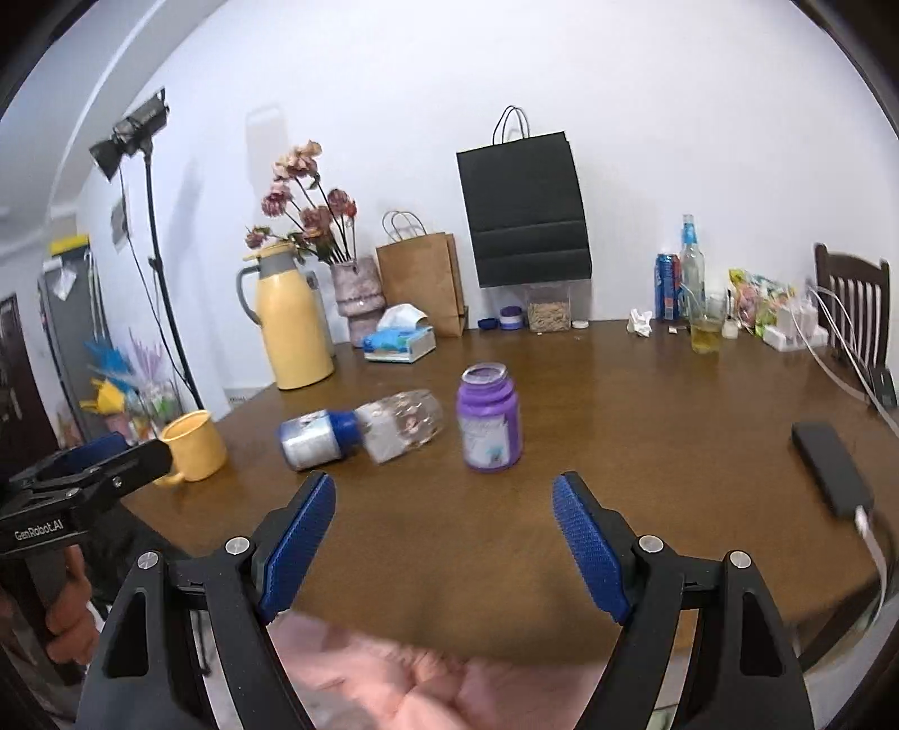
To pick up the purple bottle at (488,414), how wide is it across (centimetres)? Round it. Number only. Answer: 6
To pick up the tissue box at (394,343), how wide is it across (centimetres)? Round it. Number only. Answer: 7
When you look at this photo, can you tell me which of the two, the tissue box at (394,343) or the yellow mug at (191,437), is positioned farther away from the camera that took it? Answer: tissue box
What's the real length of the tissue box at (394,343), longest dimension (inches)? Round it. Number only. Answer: 6
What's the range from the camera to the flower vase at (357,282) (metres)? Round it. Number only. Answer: 0.85
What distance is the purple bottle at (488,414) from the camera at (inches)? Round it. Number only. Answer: 13
